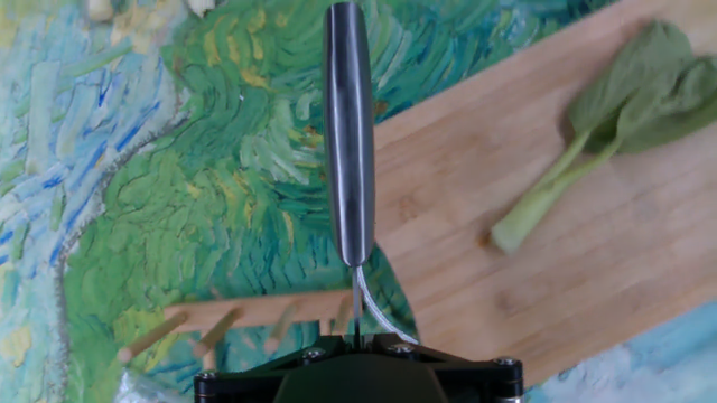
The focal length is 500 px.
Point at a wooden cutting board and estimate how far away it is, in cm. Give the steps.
Location: (471, 202)
Edges: (514, 55), (644, 330)
Apparent size = √((644 − 514)² + (330 − 55)²) = 304 px
True size ≈ 22.4 cm
Depth = focal length × true size ÷ apparent size = 500 × 22.4 ÷ 304 = 36.8 cm
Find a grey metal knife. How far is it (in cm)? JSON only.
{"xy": [348, 144], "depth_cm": 15.9}
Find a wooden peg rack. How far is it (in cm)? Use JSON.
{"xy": [224, 319], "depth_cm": 35.5}
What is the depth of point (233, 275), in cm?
39.3
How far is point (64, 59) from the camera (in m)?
0.39
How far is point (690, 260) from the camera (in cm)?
37.2
